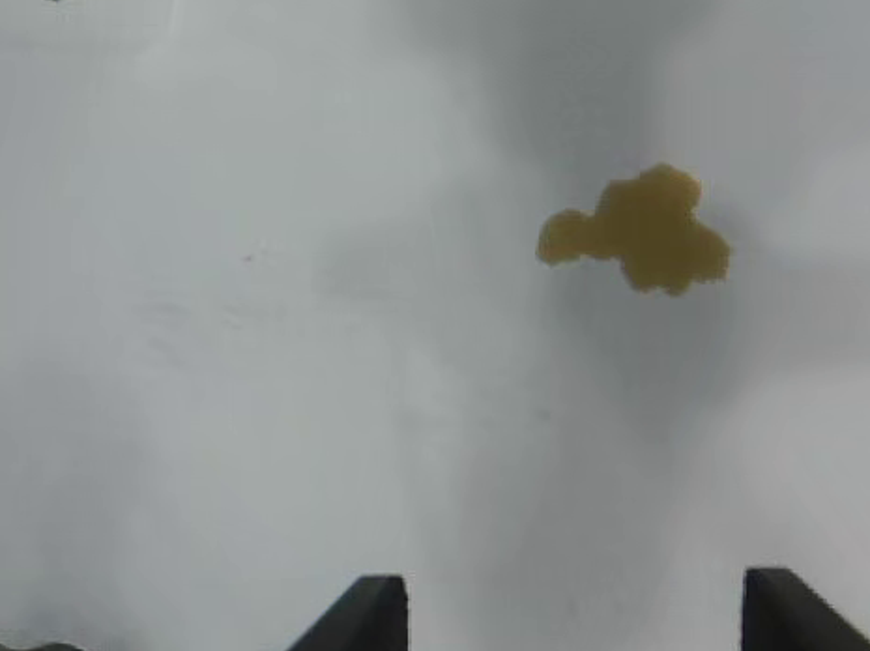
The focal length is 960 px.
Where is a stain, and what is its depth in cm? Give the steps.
Location: (644, 223)
Edges: (610, 183), (647, 291)
Apparent size = √((647 − 610)² + (291 − 183)²) = 114 px
Actual size ≈ 3.7 cm
Distance from the camera = focal length × actual size / apparent size = 960 × 3.7 / 114 = 31.2 cm
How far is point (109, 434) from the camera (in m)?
0.416
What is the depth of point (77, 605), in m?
0.430
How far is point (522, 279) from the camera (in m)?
0.325
